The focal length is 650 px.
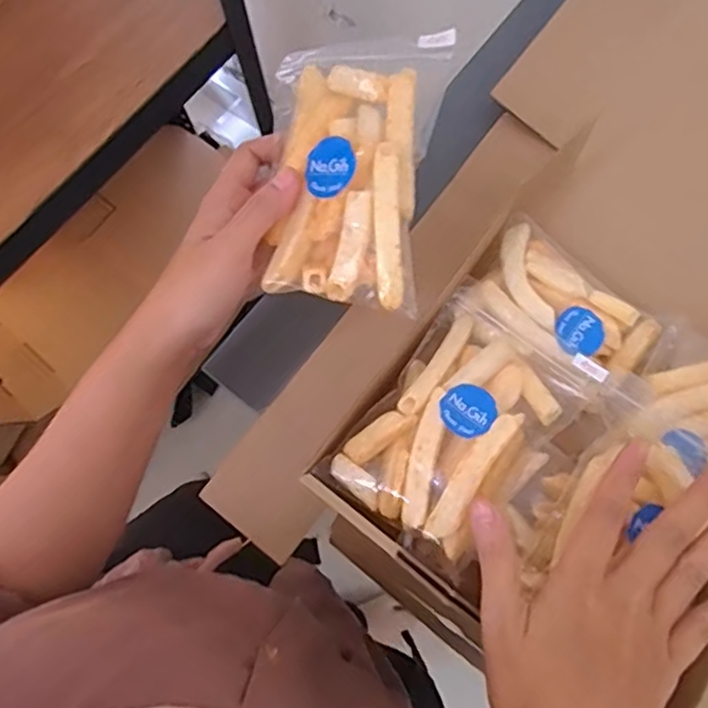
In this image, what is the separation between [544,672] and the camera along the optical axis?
0.271m

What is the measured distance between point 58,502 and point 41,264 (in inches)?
38.10

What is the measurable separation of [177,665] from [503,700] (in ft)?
0.431

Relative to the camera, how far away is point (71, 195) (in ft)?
2.363

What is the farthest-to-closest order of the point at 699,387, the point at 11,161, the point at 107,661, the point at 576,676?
the point at 11,161, the point at 699,387, the point at 576,676, the point at 107,661

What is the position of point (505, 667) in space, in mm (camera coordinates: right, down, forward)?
(63, 130, 276)

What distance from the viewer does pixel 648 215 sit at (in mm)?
435

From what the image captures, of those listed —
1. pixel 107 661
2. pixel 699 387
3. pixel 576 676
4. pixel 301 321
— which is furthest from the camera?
pixel 301 321

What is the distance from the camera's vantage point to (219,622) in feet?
1.036

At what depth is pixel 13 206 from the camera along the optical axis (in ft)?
2.261

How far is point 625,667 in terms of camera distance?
0.916 feet

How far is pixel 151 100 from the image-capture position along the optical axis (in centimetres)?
72.9

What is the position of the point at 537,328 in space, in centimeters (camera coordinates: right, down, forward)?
(10.8, -1.5, 37.5)

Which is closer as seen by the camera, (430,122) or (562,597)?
(562,597)

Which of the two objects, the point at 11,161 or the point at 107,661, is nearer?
the point at 107,661

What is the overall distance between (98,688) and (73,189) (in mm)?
614

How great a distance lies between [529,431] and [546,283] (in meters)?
0.093

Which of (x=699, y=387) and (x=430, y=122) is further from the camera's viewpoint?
(x=430, y=122)

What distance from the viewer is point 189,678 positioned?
251mm

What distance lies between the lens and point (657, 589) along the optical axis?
0.971 feet

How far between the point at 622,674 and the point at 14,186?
2.349 ft

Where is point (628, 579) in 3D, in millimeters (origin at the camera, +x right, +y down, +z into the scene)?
(124, 101, 295)

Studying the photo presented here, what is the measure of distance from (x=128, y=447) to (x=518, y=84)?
0.355m
